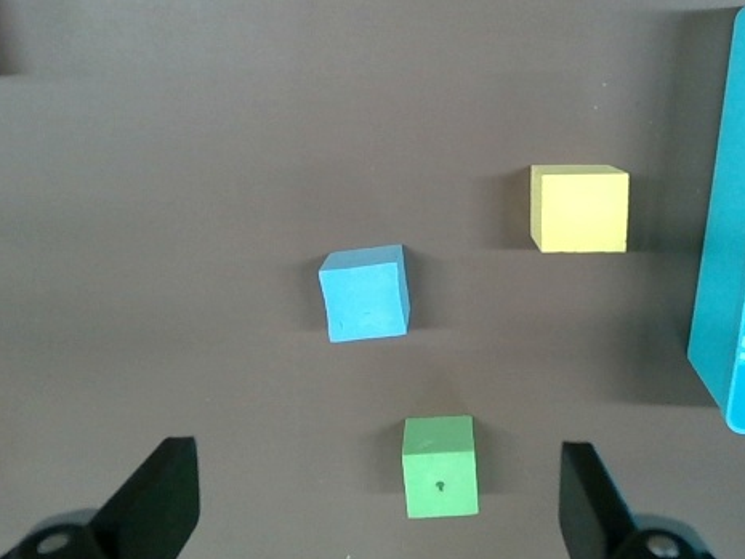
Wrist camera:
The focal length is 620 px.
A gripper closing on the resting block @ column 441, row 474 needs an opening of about 5.9 centimeters.
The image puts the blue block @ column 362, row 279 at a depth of 47.3 centimeters.
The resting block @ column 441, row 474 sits 51.6 centimeters from the camera.
